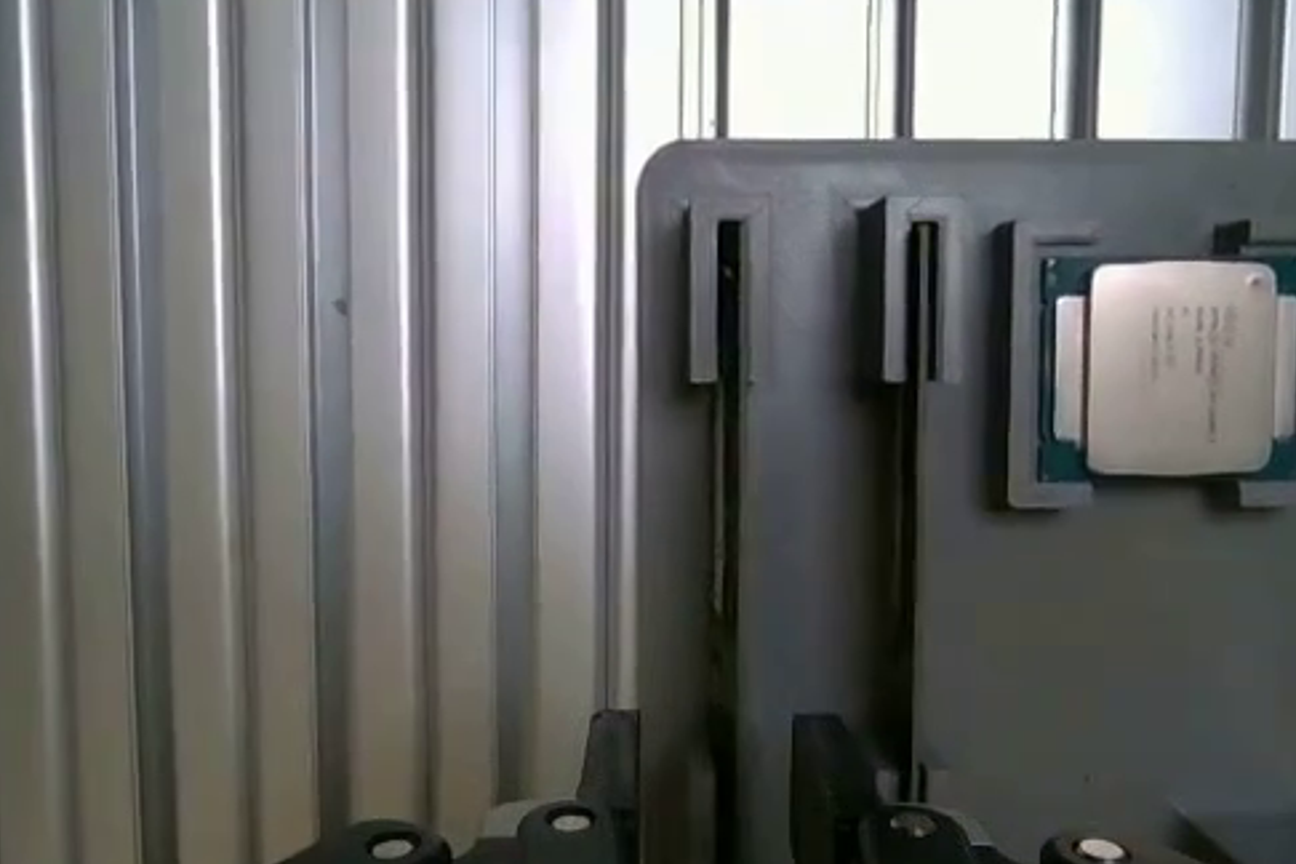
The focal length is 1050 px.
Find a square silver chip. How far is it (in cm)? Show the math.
Pixel: (1182, 345)
Edge pixels: (1182, 262), (1182, 476)
Size in pixels = 476 - 262 = 214 px
True size ≈ 4.2 cm
Distance from the camera = focal length * true size / size in pixels = 1050 * 4.2 / 214 = 20.6 cm
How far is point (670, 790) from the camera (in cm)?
22.7
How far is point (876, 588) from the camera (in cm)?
22.3
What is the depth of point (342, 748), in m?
0.23
